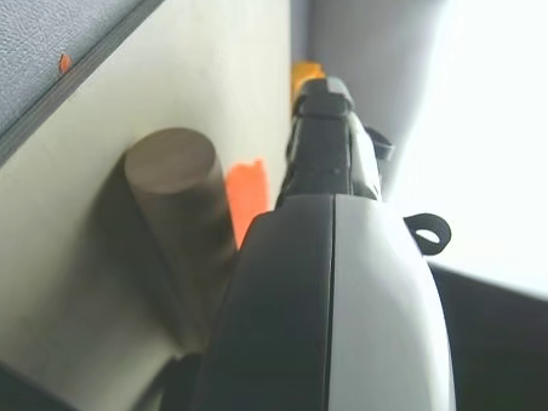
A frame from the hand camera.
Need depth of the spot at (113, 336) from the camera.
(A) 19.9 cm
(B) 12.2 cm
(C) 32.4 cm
B
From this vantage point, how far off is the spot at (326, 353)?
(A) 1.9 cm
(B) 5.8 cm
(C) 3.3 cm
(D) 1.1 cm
B
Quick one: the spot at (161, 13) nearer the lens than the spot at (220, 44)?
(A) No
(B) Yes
B
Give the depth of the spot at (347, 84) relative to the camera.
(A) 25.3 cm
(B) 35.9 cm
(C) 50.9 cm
B
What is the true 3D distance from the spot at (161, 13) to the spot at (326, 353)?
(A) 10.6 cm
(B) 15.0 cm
A
